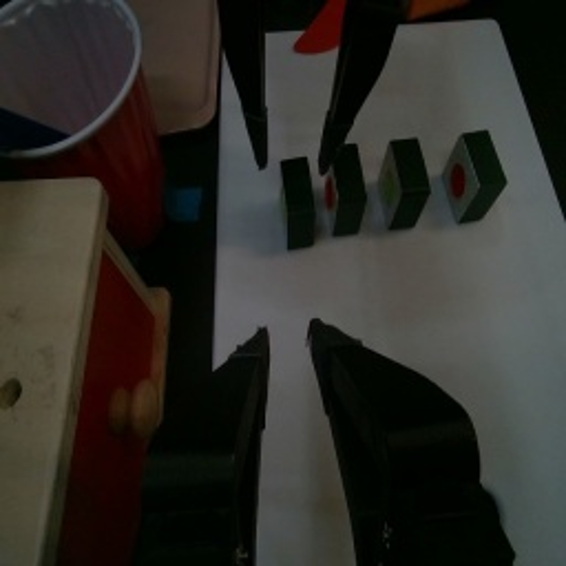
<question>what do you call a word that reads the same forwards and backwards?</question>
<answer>It's called a palindrome.</answer>
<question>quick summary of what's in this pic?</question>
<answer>A dim view of black gripper jaws over a white board with a row of four green-sided tiles, next to a red cup and a wooden box with a red front.</answer>
<question>What's the camera depth reading for the white cutting board at (421, 332)?</question>
<answer>236mm.</answer>
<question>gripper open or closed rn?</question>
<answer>Open, nothing between the jaws.</answer>
